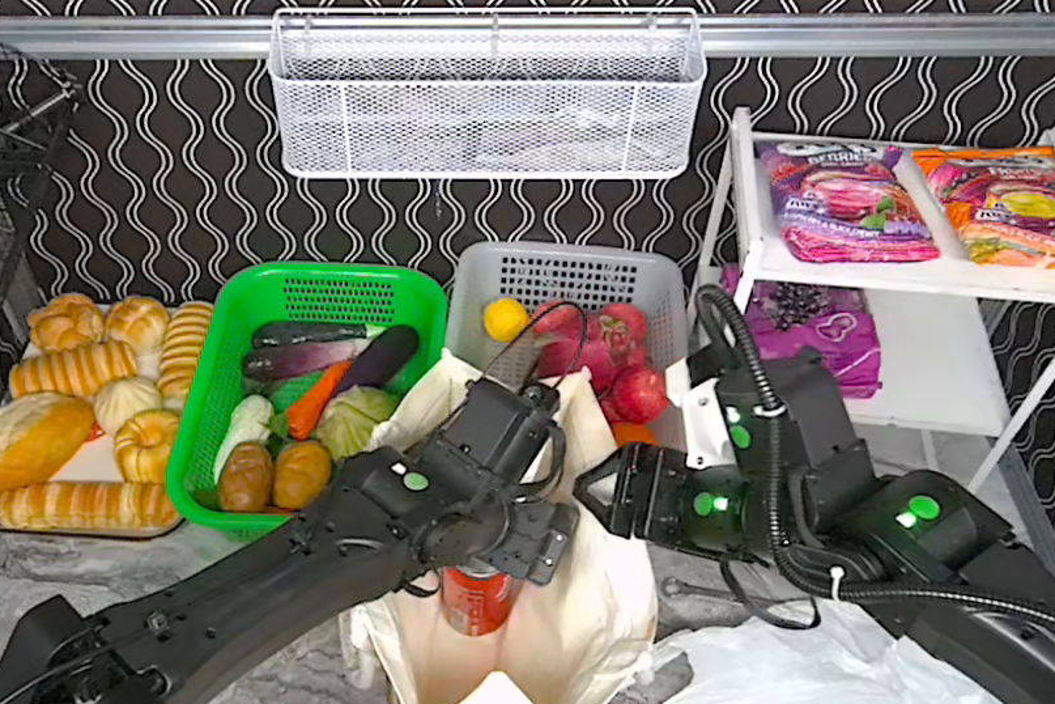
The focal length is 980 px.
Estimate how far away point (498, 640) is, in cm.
93.9
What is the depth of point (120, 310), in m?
1.19
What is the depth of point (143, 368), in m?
1.18
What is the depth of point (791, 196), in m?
0.82
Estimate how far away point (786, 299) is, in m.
0.94
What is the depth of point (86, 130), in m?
1.06
